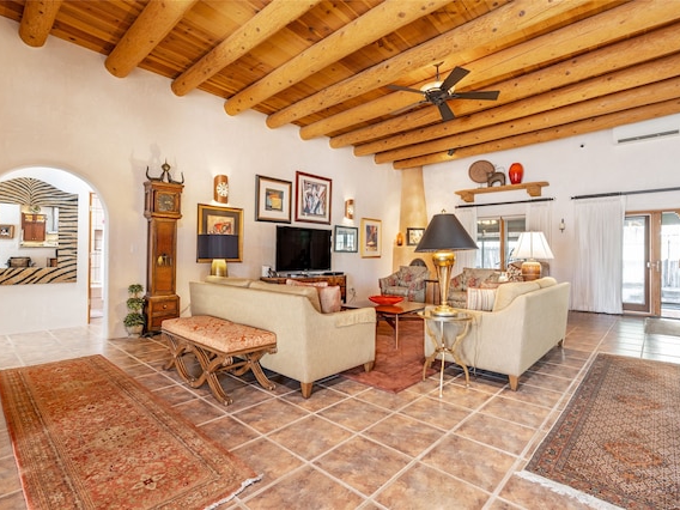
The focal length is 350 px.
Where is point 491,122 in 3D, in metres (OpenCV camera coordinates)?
(2.45, -2.14, 5.66)

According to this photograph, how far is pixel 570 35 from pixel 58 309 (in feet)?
23.9

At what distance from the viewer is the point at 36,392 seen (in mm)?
2805

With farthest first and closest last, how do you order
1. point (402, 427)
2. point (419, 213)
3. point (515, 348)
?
1. point (419, 213)
2. point (515, 348)
3. point (402, 427)

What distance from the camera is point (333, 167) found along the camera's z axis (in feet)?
24.1

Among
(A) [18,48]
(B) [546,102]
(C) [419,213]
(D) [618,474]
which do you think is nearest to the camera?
(D) [618,474]

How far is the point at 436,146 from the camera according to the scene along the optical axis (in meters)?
7.03

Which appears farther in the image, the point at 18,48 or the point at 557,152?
the point at 557,152

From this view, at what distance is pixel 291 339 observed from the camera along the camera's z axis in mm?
2776

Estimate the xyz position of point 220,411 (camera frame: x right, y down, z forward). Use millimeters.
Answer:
(-830, 1094, 2500)

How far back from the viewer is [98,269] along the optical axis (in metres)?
6.82

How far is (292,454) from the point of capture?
1.94 meters

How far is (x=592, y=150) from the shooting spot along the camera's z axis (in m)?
6.79

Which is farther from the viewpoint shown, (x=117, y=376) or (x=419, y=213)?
(x=419, y=213)

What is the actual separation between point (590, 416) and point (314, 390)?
1997mm

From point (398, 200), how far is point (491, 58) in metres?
4.83

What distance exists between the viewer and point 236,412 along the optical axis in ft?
8.14

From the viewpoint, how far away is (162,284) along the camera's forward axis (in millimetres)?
4700

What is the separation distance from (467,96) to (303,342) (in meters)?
3.36

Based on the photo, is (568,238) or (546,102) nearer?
(546,102)

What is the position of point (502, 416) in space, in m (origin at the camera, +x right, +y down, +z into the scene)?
(1.12, 1.11, 2.42)

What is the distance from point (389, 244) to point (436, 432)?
6673 mm

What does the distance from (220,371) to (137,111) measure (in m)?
3.77
